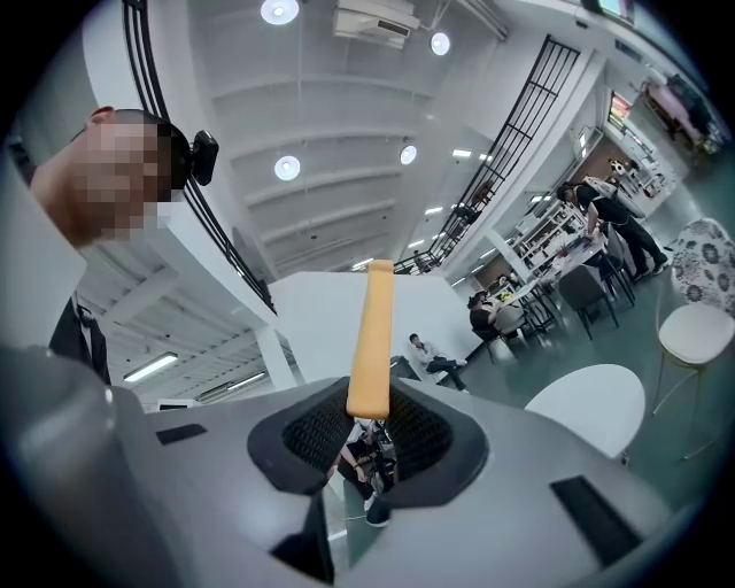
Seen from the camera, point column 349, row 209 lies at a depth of 6.09 meters.
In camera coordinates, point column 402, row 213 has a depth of 7.13 meters.
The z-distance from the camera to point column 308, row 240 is 6.15 meters.
